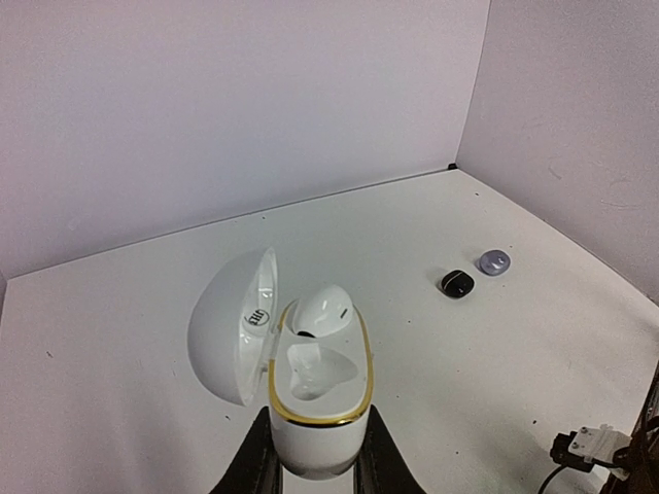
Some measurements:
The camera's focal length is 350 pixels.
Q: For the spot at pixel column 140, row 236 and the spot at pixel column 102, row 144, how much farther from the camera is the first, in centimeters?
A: 12.2
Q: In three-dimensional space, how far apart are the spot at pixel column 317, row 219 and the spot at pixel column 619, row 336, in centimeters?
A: 61.5
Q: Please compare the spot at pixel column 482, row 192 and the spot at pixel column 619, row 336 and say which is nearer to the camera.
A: spot at pixel column 619, row 336
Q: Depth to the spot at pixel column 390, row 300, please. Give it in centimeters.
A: 50.0
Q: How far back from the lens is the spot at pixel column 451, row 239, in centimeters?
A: 64.8
